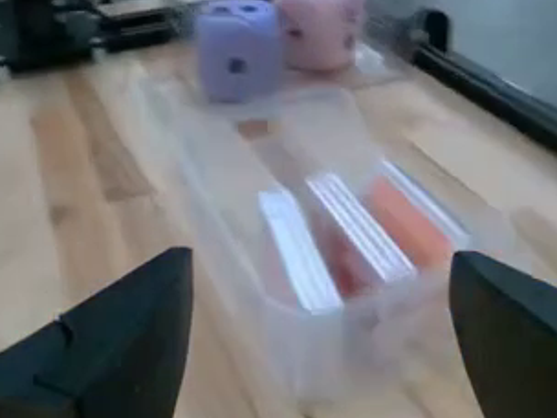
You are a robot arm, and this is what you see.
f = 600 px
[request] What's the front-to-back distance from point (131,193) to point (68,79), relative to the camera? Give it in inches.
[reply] About 6.6 inches
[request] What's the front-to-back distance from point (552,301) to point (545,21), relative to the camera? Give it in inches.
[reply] About 120.5 inches
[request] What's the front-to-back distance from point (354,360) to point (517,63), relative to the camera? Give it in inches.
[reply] About 95.7 inches
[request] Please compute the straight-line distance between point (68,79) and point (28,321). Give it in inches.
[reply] About 13.9 inches
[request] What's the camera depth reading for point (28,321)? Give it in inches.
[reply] About 14.5 inches
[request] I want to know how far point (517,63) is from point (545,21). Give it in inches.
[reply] About 24.0 inches
